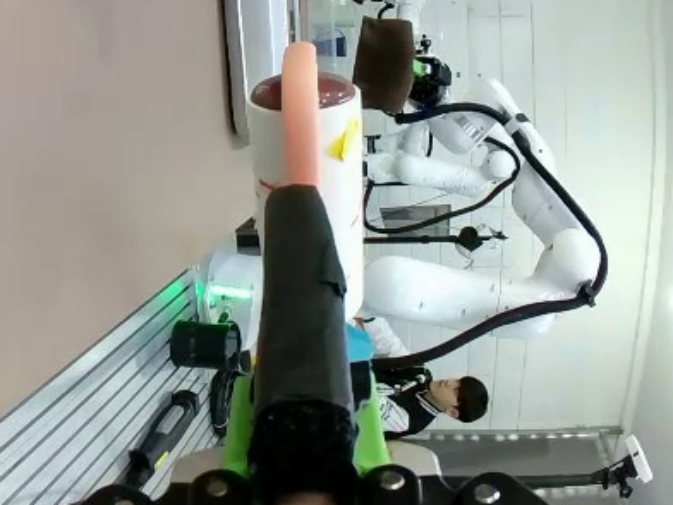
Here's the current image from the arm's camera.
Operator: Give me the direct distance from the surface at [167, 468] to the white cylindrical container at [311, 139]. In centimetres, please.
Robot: Roughly 86.7 centimetres in a straight line.
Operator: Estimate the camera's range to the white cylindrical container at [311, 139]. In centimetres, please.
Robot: Estimated at 17.7 centimetres.
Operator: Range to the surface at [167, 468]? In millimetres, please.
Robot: Maybe 918 millimetres.
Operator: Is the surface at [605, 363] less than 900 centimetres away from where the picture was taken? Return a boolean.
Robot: true
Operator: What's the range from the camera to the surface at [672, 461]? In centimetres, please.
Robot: The camera is 314.6 centimetres from the surface at [672, 461].
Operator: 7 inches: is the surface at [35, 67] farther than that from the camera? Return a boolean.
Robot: true
